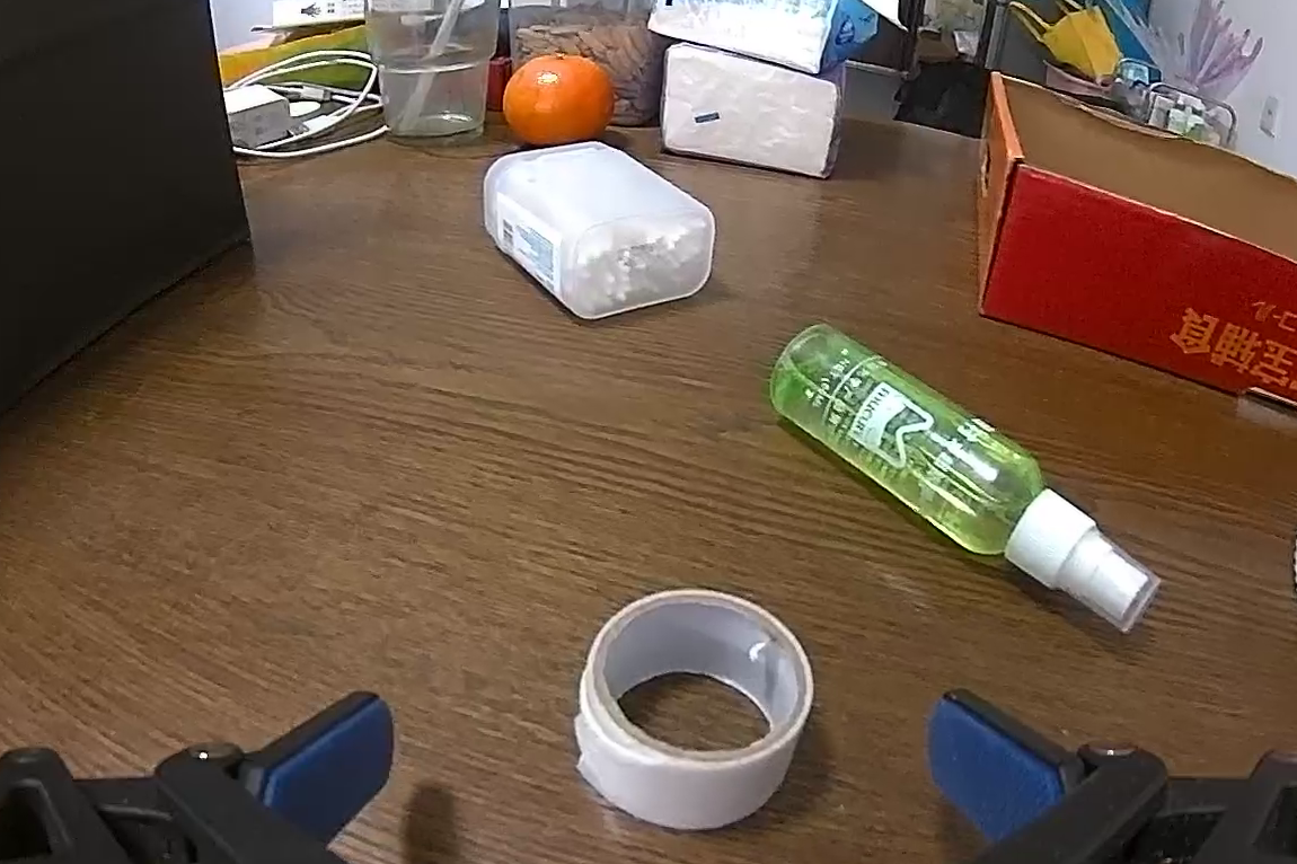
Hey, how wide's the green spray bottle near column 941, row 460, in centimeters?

3.1 centimeters

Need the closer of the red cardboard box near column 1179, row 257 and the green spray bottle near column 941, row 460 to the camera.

The green spray bottle

